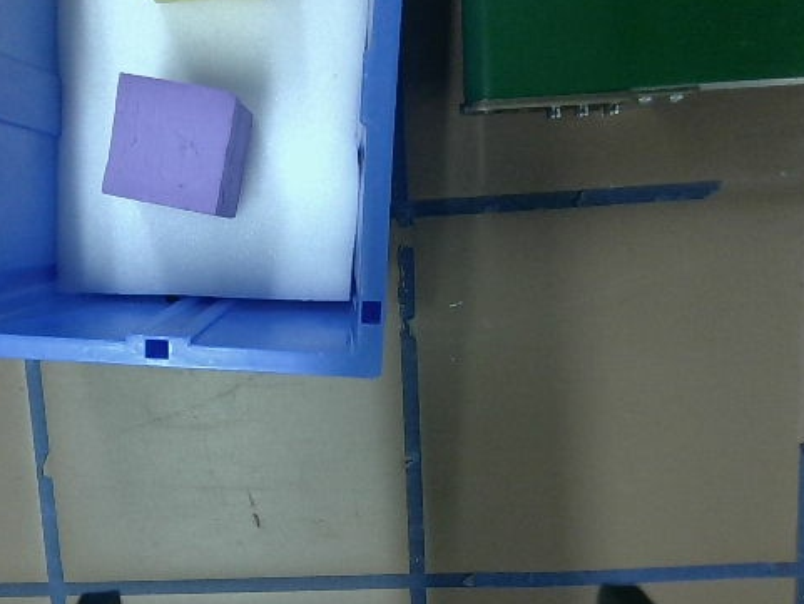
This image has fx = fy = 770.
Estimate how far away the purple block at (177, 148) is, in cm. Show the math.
True span: about 5.9 cm
Edges: (168, 206), (188, 84)
Span in pixels = sqrt((188 - 168)^2 + (206 - 84)^2) = 124 px
Depth = focal length * true span / span in pixels = 770 * 5.9 / 124 = 36.6 cm
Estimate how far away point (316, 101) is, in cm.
42.9
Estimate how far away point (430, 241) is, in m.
0.466
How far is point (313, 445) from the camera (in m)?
0.492
